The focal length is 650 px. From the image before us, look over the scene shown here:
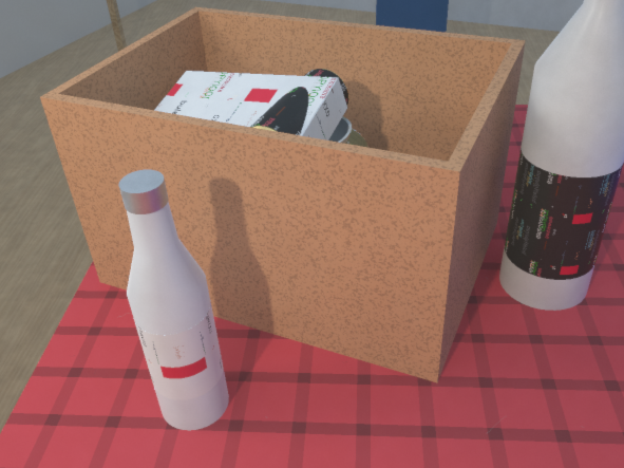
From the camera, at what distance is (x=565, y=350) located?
0.60m

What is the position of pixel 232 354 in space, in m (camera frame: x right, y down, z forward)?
(-0.076, 0.115, 0.617)

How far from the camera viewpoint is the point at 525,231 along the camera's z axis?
0.61 m

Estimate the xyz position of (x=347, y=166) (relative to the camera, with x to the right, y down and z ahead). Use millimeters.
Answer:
(27, -50, 483)

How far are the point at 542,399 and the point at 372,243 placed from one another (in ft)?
0.68

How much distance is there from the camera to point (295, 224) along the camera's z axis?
1.769 feet

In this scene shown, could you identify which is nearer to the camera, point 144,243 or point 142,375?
point 144,243

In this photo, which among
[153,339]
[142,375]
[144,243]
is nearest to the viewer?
[144,243]

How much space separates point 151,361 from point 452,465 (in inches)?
9.91

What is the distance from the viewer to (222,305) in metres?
0.64

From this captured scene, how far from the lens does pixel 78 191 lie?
0.64 meters

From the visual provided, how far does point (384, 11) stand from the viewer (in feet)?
6.54

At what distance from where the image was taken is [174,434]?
1.791ft

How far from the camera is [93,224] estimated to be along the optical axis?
65.6cm

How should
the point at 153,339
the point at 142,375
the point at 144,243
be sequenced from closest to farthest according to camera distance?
the point at 144,243, the point at 153,339, the point at 142,375

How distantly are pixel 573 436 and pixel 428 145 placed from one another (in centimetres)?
34.5

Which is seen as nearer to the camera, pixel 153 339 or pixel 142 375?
pixel 153 339

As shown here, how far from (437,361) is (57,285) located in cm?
156.3

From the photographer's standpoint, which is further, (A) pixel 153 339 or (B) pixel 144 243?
(A) pixel 153 339

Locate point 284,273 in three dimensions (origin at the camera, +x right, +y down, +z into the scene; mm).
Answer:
(-25, 35, 579)

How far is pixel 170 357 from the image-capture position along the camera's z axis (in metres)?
0.49

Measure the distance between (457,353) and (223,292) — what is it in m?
0.23

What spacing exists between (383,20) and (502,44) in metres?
1.46
